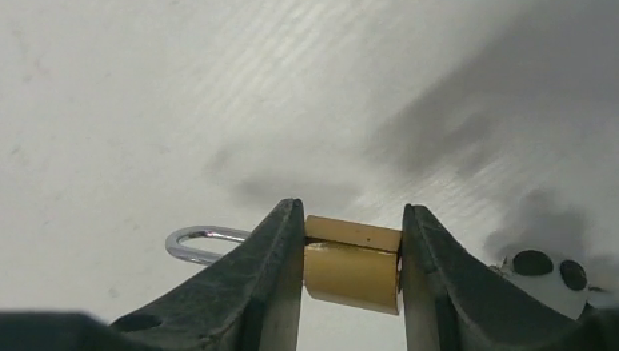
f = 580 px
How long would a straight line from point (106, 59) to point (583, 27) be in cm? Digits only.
16.2
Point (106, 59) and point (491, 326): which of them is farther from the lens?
point (106, 59)
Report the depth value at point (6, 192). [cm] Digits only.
25.6
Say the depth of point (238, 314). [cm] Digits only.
7.8
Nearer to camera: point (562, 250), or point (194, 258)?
point (562, 250)
